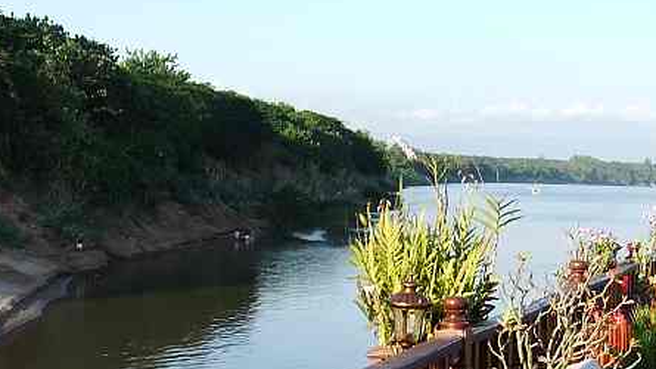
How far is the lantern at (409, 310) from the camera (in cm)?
464.1
